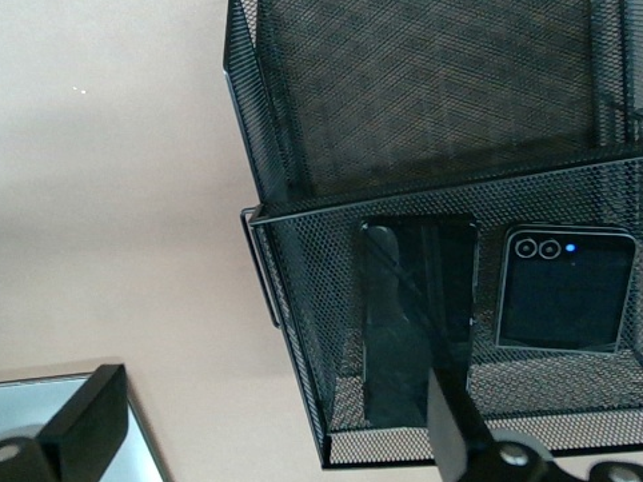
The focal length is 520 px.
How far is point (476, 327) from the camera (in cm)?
33.3
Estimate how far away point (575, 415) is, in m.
0.35
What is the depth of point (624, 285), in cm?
29.8
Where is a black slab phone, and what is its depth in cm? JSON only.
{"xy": [567, 274], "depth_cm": 30.1}
